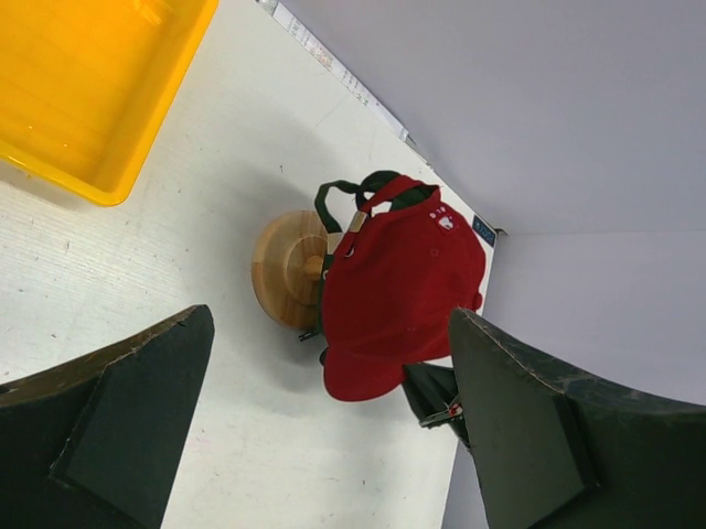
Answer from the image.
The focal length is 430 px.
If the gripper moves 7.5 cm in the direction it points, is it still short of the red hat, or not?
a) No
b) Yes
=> b
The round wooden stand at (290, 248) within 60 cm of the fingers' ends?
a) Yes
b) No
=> a
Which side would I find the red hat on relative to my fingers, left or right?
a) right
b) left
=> a
